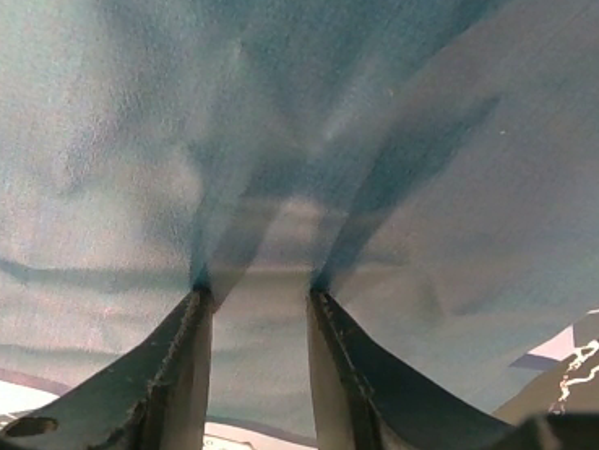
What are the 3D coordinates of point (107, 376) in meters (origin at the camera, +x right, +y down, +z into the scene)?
(-0.029, 0.023, 0.094)

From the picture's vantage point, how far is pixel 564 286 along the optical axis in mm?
147

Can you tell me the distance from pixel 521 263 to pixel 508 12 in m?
0.060

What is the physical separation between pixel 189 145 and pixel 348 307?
5.9 cm

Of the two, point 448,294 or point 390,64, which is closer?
point 390,64

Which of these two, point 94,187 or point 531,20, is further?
point 94,187

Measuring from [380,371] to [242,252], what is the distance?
1.93 inches

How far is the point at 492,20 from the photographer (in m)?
0.100

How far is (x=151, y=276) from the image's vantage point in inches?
5.58

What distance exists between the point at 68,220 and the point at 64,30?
0.139ft

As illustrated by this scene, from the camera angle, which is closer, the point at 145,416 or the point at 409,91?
the point at 145,416

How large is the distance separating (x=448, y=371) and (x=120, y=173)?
103 mm

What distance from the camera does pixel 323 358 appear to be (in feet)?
0.375

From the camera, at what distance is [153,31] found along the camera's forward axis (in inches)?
3.90

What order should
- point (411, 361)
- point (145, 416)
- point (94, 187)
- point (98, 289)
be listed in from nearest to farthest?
point (145, 416) < point (94, 187) < point (98, 289) < point (411, 361)

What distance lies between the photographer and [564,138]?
11.7 cm

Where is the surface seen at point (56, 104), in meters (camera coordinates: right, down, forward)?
(-0.042, -0.021, 0.108)

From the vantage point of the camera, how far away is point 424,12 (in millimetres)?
98

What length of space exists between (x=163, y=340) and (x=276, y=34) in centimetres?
5.5

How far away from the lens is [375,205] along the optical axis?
12.6 centimetres

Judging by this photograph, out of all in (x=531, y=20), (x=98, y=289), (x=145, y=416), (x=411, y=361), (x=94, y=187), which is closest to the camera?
(x=145, y=416)

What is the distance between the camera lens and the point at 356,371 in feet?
0.316

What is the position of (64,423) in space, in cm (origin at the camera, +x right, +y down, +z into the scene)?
(-2.8, 2.4, 7.5)
